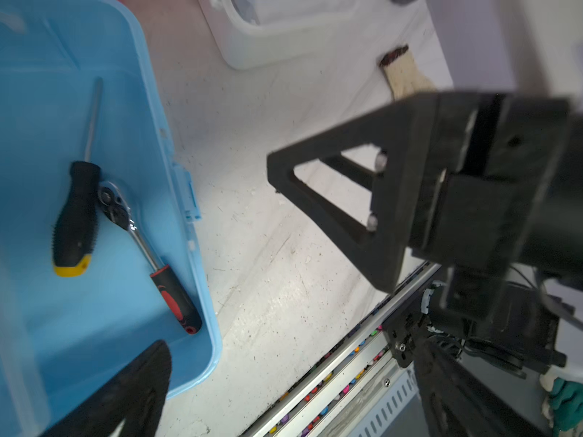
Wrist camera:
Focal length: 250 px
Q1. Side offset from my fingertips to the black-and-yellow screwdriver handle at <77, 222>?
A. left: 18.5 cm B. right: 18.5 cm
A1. A.

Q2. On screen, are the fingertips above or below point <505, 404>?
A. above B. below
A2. A.

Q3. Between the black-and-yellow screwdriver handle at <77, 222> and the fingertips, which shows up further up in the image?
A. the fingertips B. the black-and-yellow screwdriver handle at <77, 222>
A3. B.

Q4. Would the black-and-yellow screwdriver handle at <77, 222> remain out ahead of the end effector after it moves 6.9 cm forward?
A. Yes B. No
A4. A.

